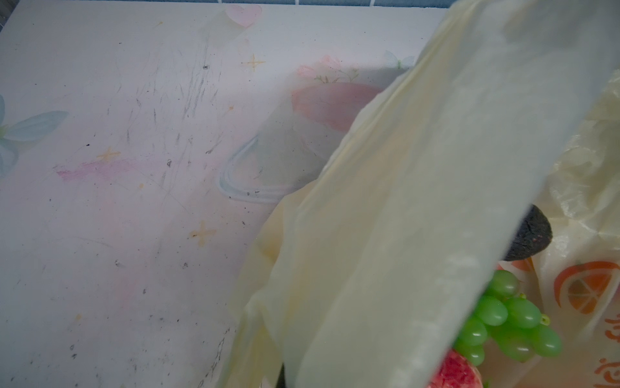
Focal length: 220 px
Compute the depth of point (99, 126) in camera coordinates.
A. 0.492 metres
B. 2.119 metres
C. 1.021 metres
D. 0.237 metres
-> D
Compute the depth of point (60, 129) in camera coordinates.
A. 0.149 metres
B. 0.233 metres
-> B
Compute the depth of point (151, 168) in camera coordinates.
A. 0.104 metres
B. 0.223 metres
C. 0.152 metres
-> B
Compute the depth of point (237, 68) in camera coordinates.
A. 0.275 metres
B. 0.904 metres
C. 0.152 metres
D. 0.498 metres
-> A
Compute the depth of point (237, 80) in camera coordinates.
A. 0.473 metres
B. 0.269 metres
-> B
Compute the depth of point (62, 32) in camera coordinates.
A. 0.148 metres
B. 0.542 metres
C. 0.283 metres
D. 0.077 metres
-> C
